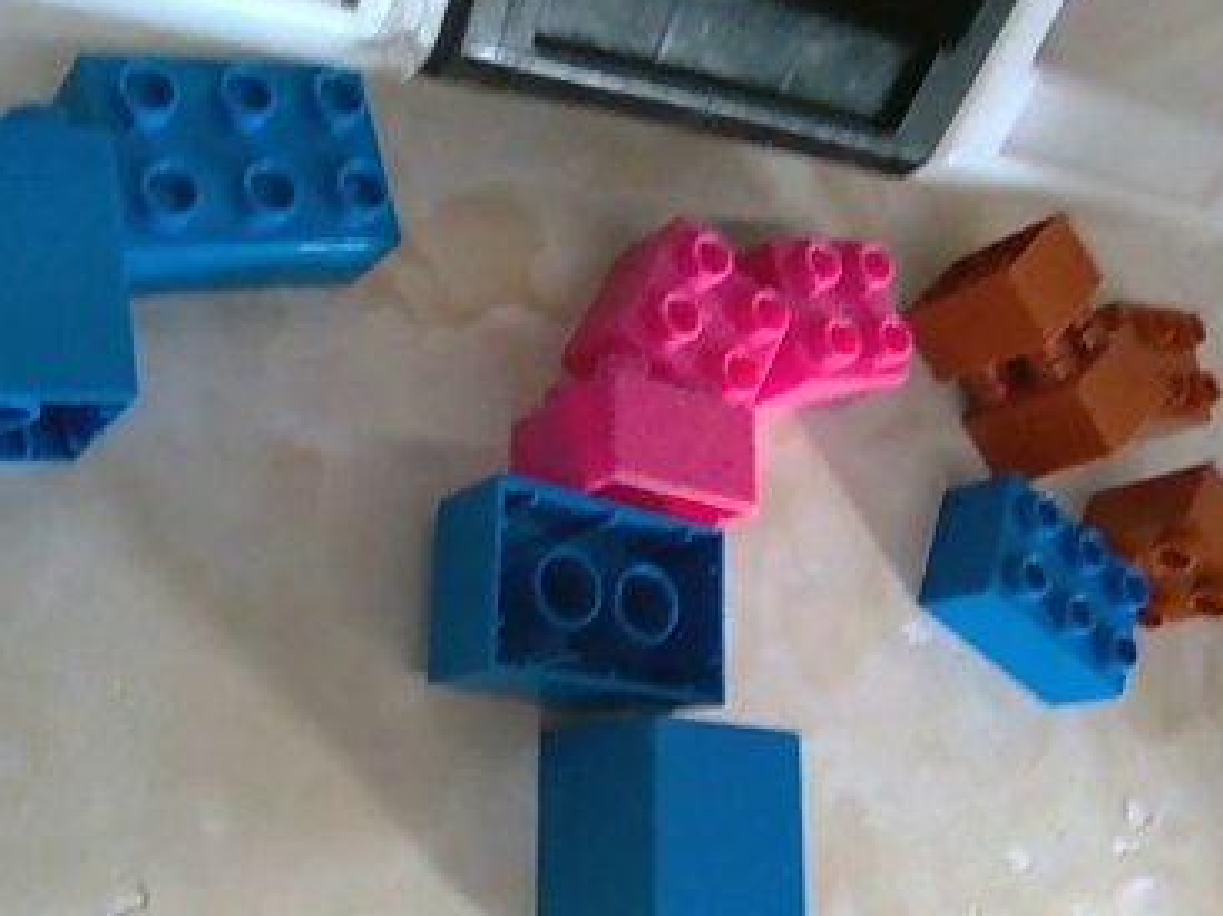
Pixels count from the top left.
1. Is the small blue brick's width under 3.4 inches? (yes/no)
yes
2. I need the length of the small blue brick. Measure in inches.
2.1 inches
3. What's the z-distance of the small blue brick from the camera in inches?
11.0 inches
